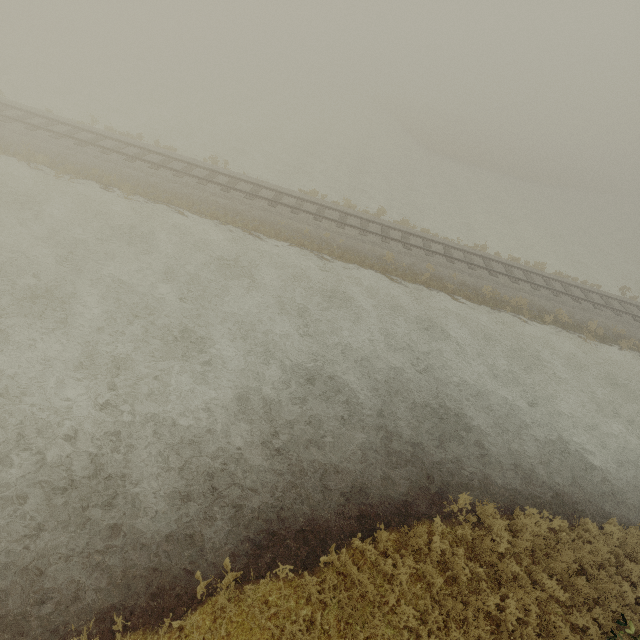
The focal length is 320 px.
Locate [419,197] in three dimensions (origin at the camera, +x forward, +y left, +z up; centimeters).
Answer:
(2941, -914, 1126)

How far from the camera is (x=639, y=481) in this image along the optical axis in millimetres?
12195

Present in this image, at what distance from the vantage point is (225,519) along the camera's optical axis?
7984 mm

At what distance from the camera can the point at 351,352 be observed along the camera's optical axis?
1324cm

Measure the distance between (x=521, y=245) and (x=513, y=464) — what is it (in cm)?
2257

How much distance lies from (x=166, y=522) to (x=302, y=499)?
3.38 meters

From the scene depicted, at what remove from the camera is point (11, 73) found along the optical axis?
27.0 meters

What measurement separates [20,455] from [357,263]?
15.4 metres

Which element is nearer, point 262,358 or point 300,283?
point 262,358

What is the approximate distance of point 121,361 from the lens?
1048 cm

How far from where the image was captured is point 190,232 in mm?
16625

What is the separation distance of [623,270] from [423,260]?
79.1ft

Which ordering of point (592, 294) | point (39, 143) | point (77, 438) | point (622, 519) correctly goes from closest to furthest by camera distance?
point (77, 438), point (622, 519), point (39, 143), point (592, 294)

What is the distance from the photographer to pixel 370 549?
8.02m

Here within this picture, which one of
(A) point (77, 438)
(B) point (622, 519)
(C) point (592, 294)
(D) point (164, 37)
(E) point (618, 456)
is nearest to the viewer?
(A) point (77, 438)

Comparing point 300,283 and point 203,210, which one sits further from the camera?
point 203,210

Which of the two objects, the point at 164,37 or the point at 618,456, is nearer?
the point at 618,456

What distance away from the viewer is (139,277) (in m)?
13.4
